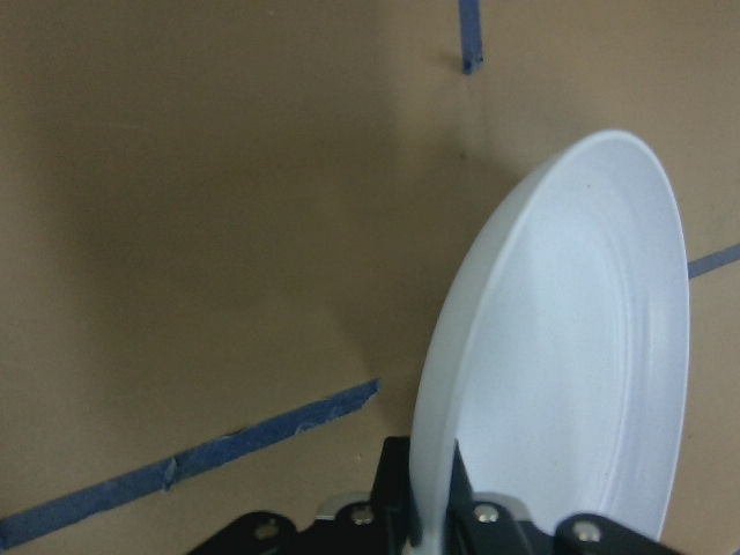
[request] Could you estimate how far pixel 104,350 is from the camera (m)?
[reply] Around 0.161 m
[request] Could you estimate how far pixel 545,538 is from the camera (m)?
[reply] Around 0.111 m
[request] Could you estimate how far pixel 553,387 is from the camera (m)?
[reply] Around 0.229 m
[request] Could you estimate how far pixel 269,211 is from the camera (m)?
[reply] Around 0.178 m
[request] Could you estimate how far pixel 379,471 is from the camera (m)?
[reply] Around 0.136 m
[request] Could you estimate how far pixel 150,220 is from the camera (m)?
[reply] Around 0.161 m
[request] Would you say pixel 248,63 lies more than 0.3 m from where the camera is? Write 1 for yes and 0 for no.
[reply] 0
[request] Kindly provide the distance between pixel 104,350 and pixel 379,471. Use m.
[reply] Around 0.090 m
